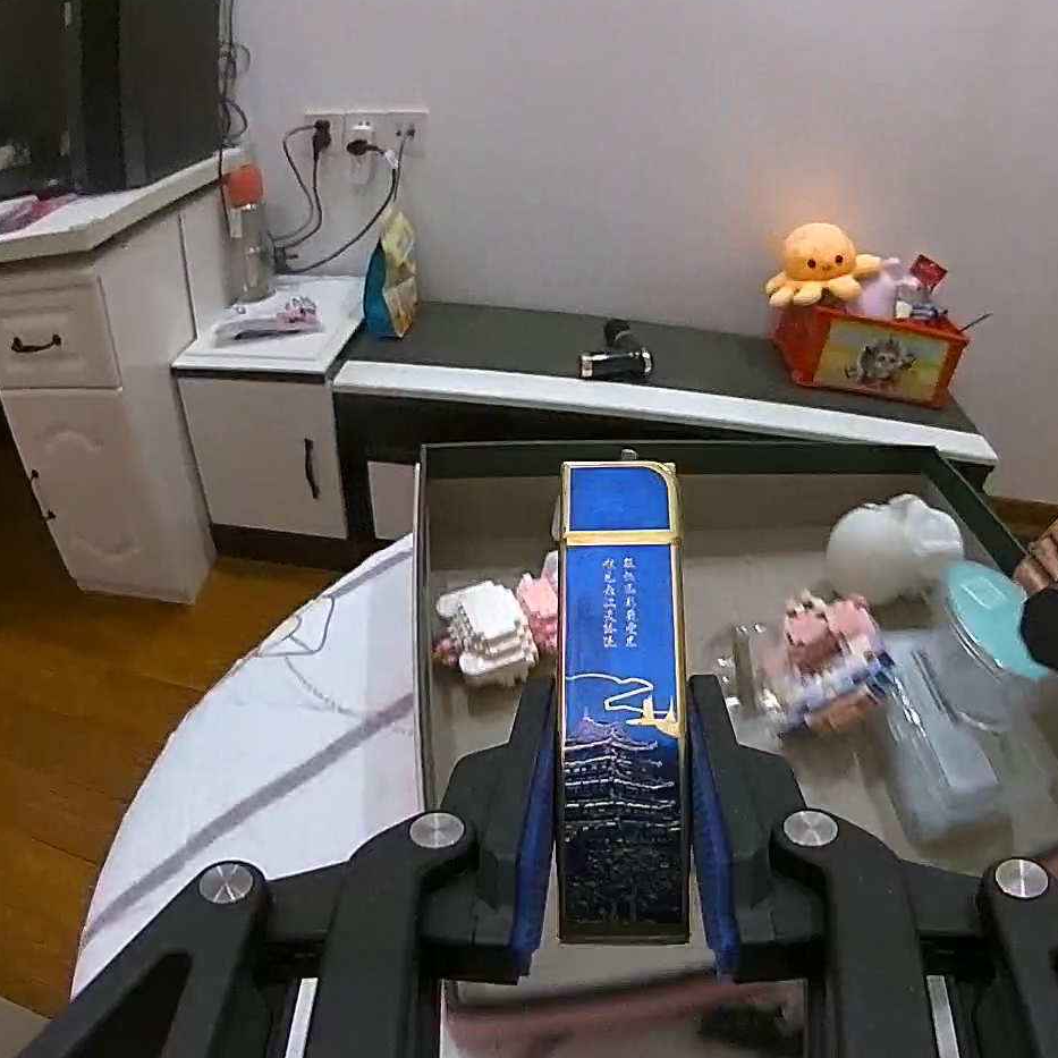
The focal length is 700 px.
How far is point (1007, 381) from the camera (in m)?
1.475
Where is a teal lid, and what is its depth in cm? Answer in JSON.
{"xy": [985, 601], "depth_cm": 24.6}
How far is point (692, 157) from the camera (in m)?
1.183
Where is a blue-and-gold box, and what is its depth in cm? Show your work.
Location: (620, 760)
Edges: (560, 701), (684, 701)
Size in the image = 684 - 560 = 124 px
Real size ≈ 1.9 cm
Distance from the camera = focal length · real size / size in the image = 700 · 1.9 / 124 = 10.7 cm
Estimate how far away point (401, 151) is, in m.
1.152
